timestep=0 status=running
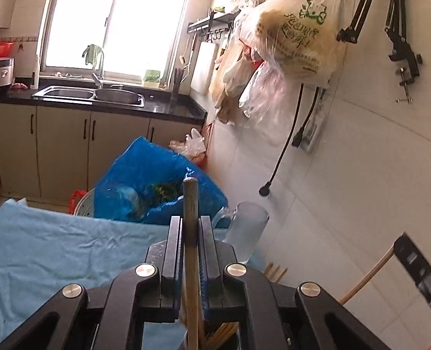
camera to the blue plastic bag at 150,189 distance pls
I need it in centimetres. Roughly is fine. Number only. 87
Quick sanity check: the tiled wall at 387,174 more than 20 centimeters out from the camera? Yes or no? yes
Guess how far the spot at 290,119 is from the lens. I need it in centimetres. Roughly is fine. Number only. 69
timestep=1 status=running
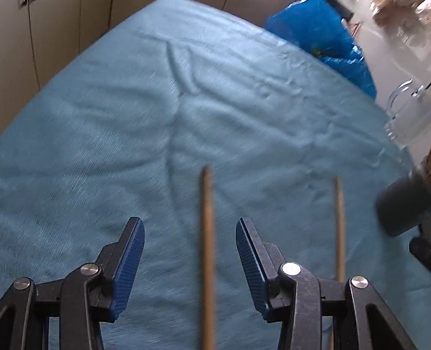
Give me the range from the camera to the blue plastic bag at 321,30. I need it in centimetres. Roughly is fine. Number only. 64
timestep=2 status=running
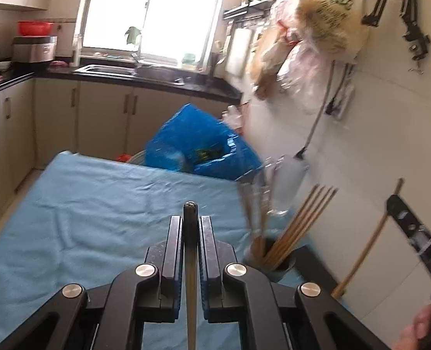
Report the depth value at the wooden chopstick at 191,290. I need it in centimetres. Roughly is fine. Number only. 12
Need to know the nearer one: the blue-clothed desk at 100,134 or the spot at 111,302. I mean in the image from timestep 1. spot at 111,302
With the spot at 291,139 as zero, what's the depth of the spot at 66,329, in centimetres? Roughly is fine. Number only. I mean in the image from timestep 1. -24
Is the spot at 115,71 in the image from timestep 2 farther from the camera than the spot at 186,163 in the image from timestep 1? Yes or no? yes
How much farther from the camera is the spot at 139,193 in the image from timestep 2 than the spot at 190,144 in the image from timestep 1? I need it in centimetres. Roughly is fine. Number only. 34
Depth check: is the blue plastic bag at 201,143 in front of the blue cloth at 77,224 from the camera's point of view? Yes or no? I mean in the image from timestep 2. no
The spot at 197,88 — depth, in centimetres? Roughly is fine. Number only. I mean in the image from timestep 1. 27
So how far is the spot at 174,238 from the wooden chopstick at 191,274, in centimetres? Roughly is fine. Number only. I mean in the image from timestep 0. 3
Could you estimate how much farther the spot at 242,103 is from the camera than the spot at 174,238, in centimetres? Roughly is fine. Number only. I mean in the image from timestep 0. 62
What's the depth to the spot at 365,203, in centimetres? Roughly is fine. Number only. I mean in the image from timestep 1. 28
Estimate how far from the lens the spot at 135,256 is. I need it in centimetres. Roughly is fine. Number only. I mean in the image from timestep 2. 40
